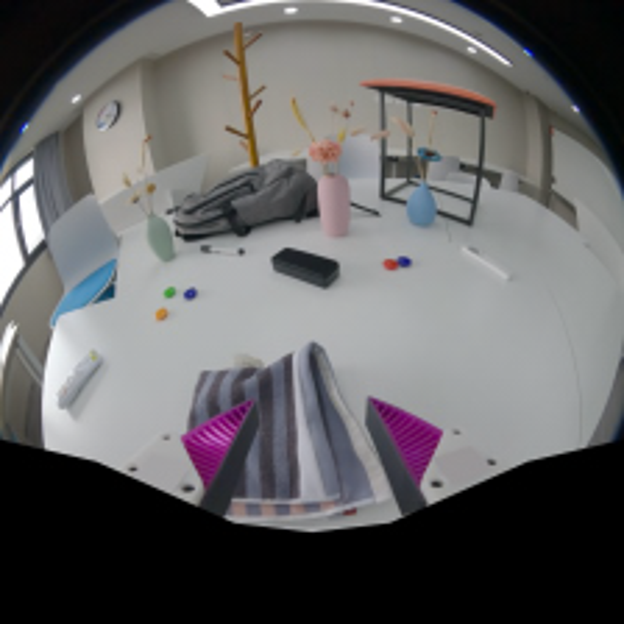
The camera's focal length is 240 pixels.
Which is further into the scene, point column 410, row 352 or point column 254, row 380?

point column 410, row 352

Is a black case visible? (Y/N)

Y

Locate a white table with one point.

column 474, row 335

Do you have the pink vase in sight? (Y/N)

Y

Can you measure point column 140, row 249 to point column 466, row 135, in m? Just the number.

3.718

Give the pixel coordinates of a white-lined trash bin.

not in view

